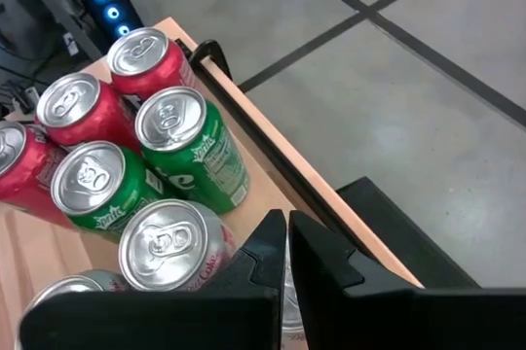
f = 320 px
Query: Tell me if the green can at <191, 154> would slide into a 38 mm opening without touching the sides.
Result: no
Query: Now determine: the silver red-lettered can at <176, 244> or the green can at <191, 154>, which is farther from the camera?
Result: the green can
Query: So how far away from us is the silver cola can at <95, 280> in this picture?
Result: 18.1 cm
